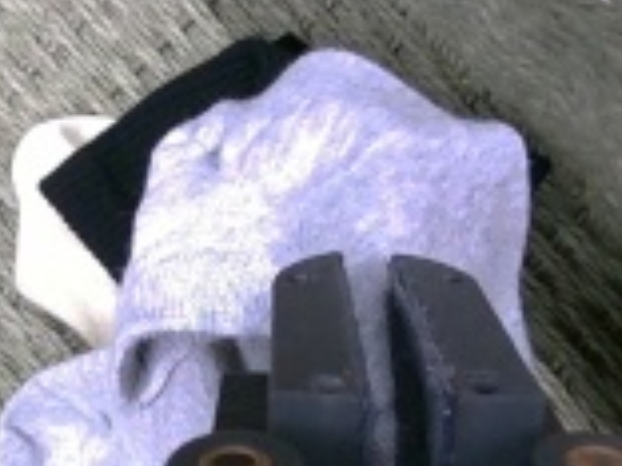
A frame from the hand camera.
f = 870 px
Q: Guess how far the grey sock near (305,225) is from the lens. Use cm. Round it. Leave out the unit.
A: 15
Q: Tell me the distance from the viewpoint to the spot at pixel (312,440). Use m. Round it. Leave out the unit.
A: 0.08
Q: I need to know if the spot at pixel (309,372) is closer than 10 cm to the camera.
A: yes
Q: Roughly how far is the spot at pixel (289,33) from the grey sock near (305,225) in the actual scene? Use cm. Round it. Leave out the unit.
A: 13
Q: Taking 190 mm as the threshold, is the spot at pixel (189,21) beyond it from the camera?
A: yes
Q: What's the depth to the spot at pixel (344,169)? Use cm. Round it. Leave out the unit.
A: 15
